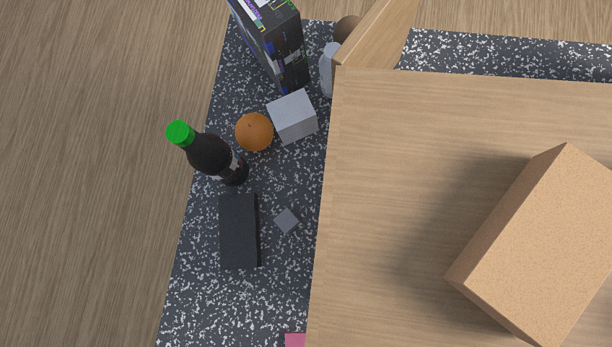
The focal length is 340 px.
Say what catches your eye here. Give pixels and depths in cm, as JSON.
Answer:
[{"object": "bottle", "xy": [208, 154], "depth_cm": 47.1}, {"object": "block", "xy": [293, 116], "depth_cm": 56.0}, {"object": "cube", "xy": [286, 221], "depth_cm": 57.6}, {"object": "box", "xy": [274, 40], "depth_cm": 48.4}]

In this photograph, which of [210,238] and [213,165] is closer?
[213,165]

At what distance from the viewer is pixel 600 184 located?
26.3 centimetres

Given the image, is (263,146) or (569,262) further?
(263,146)

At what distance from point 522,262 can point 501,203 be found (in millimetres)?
63

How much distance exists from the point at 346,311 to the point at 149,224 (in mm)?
1417

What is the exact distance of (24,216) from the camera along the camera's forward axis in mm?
1574

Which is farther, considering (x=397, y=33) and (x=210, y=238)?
(x=210, y=238)

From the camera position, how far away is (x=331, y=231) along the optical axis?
0.323 m

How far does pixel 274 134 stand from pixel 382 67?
23.0cm

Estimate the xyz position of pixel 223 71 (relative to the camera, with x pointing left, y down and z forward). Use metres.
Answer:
(0.167, -0.205, 0.681)

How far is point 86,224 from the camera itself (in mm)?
1539

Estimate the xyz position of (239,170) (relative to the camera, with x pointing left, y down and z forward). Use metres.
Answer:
(0.114, -0.006, 0.576)

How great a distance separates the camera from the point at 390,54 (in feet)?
1.776

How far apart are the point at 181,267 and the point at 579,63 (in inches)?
32.13

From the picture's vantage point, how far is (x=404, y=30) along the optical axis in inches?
20.57

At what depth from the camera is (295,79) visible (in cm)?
62.0

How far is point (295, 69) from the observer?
1.927 feet
